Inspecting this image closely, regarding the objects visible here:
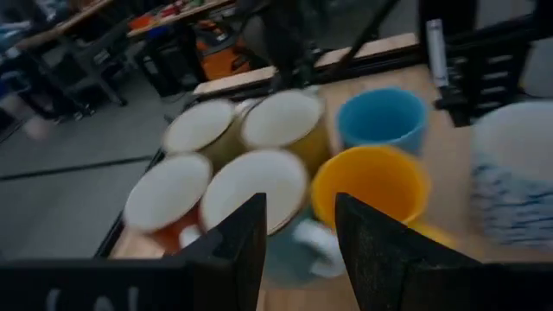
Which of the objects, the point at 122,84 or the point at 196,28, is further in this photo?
the point at 122,84

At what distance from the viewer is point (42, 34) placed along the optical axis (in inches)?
119.56

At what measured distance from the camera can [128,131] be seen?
301.4 cm

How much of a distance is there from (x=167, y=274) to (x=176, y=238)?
0.232 m

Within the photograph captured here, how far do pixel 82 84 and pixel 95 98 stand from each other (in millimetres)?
283

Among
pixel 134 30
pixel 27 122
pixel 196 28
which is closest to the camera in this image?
pixel 196 28

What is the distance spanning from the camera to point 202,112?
1.143 ft

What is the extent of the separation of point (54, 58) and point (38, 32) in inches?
13.46

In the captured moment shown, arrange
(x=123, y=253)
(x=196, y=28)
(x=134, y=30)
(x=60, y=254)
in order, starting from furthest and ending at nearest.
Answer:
1. (x=134, y=30)
2. (x=196, y=28)
3. (x=60, y=254)
4. (x=123, y=253)

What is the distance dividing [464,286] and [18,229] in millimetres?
3303

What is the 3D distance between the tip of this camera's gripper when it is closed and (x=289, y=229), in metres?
0.102

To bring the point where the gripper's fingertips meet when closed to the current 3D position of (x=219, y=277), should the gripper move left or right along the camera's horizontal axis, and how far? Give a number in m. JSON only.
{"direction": "left", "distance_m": 0.020}

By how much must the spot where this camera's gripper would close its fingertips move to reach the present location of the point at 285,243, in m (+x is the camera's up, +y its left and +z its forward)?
(-0.046, 0.005, 0.104)

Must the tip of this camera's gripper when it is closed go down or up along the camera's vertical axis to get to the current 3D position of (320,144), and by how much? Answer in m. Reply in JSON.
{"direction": "up", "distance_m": 0.032}

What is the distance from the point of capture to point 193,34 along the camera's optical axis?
2.916 m

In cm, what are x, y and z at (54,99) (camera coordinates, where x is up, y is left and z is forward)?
(76.6, 294.4, 363.7)

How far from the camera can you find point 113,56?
11.762ft

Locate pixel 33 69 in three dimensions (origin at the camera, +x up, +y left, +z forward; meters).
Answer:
(1.052, 2.920, 3.291)

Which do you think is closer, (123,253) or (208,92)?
(123,253)

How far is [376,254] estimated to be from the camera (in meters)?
0.071

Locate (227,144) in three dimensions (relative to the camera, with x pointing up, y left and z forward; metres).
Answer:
(0.015, 0.056, 0.309)

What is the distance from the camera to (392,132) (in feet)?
0.981

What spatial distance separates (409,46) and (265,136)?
2.186ft

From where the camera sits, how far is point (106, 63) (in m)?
3.566

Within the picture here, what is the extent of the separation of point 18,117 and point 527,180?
5.307 meters

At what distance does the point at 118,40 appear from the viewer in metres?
3.574

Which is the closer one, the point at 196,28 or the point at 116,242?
the point at 116,242
